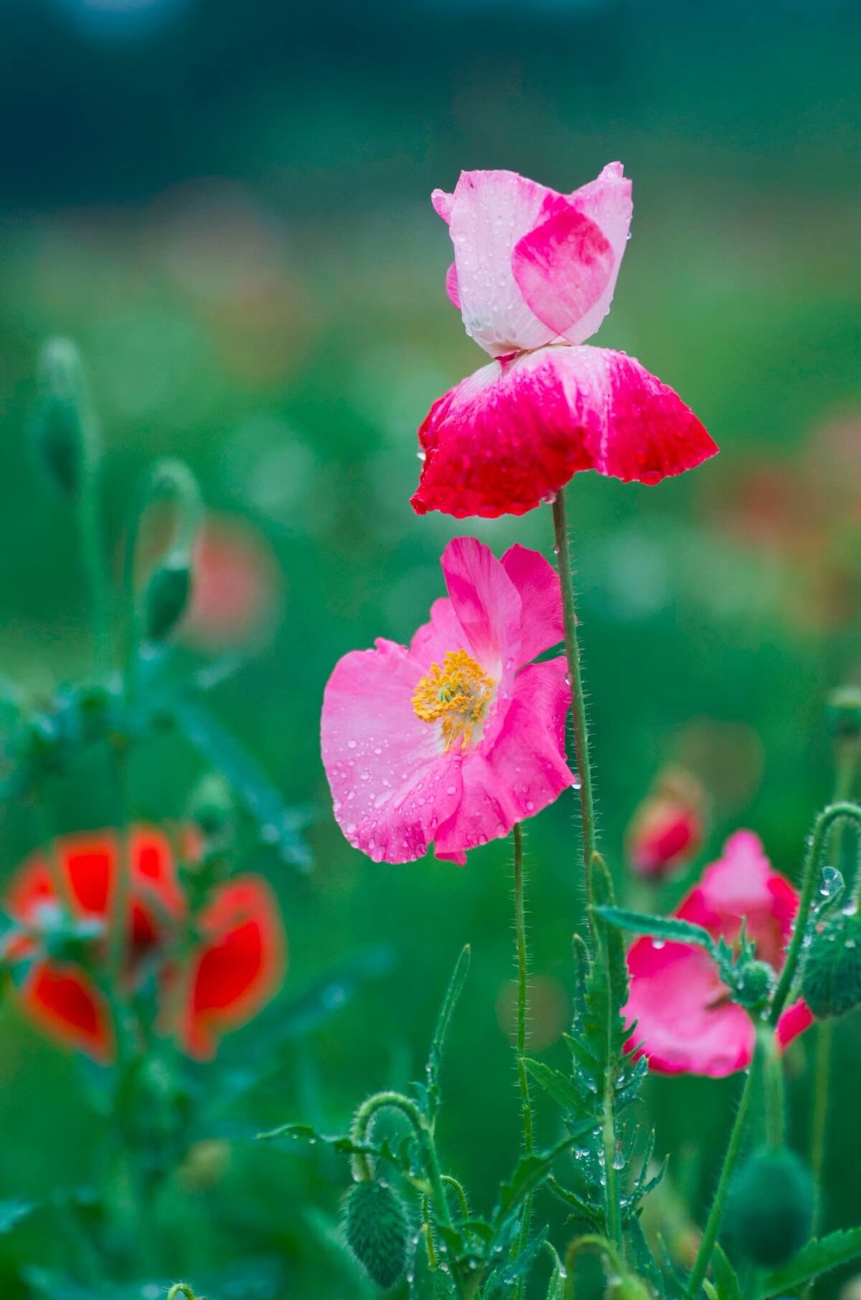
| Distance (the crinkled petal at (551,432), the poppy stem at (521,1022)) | 129 millimetres |
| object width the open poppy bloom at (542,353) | 68 millimetres |
